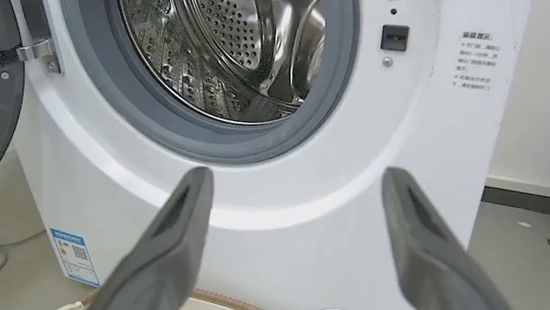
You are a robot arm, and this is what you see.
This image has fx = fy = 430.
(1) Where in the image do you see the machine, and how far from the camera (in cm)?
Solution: (275, 237), 50.8 cm
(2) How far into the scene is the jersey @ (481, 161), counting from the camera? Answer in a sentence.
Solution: I can't see the jersey here.
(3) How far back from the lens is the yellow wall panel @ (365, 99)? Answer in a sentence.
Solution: I can't find the yellow wall panel in this picture.
